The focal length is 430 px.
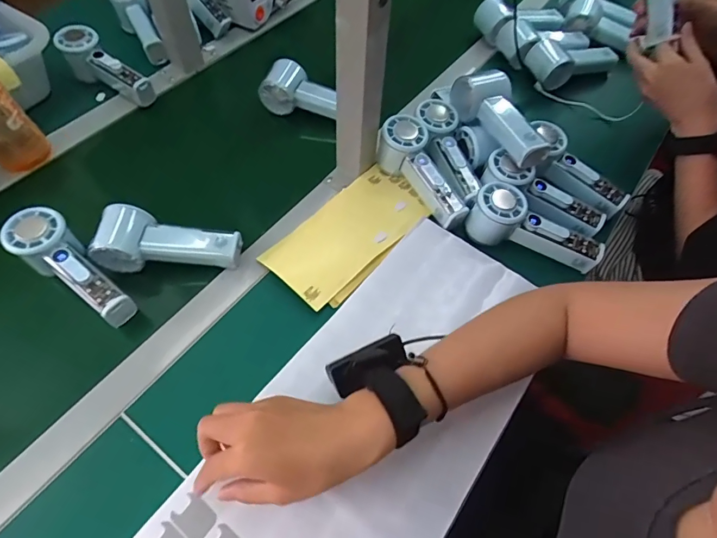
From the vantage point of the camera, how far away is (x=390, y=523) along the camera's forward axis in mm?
351

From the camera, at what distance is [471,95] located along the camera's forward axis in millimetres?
560

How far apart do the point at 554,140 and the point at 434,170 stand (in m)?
0.168

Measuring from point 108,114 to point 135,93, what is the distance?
2.39 inches

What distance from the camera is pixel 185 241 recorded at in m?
0.471

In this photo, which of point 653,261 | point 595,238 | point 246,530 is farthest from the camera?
point 653,261

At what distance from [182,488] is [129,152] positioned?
0.513 meters

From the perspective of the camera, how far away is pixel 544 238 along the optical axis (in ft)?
1.618

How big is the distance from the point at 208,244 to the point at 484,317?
0.301 meters

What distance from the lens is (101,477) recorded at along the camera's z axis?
1.489 feet

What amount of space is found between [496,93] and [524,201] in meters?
0.168

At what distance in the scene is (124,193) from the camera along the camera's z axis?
683 millimetres

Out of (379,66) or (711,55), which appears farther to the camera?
(711,55)

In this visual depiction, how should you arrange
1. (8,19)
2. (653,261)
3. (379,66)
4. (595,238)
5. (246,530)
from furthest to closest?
(653,261), (8,19), (595,238), (379,66), (246,530)

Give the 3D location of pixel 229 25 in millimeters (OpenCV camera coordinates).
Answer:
(-217, -409, 717)

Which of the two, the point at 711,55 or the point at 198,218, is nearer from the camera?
the point at 711,55

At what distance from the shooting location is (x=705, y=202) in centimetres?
58.6

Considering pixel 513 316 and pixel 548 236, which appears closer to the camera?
pixel 513 316

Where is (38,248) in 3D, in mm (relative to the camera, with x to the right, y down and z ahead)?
(-328, -21, 437)

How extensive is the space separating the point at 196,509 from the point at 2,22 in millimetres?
677

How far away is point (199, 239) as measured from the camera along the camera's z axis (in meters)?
0.472

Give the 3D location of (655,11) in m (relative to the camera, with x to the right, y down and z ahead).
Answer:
(0.411, -0.356, 0.588)

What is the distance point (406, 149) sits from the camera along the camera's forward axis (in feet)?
1.721
